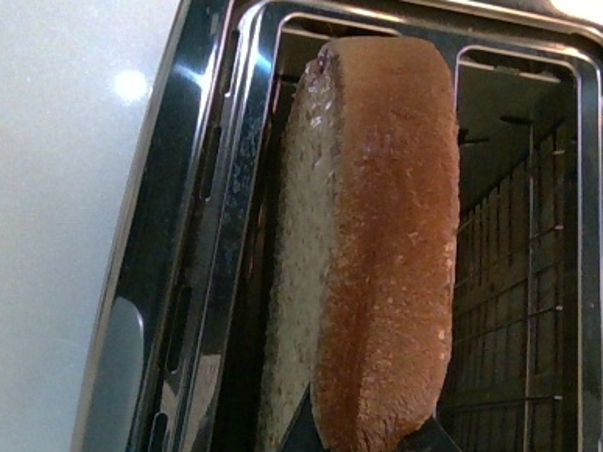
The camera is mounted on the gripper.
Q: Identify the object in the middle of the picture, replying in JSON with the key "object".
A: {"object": "slice of bread"}
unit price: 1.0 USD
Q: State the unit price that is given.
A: The unit price is 1.0 USD.
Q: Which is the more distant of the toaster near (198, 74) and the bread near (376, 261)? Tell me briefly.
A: The toaster is further.
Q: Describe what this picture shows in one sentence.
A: A slice of bread with a brown crust is held over a slot of a shiny metal toaster, next to a pale surface.
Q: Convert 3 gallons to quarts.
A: 12 quarts
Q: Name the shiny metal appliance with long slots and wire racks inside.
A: a toaster
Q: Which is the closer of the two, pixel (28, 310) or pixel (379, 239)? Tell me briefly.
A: Going with pixel (379, 239).
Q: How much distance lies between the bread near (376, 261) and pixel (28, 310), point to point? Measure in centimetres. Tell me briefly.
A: ~30.5 cm
